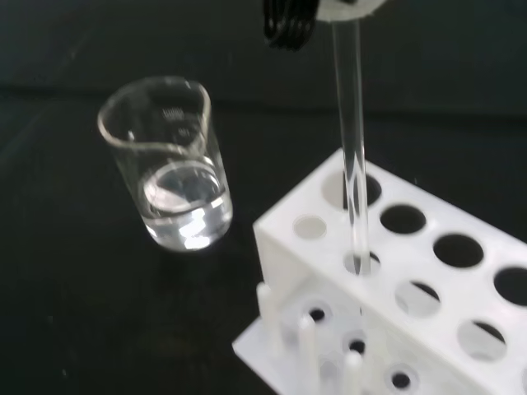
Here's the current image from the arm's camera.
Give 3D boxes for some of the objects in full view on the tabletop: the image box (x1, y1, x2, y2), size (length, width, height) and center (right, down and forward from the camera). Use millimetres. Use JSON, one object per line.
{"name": "glass beaker", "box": [98, 77, 232, 251], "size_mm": [66, 64, 99], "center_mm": [-60, -18, 338]}

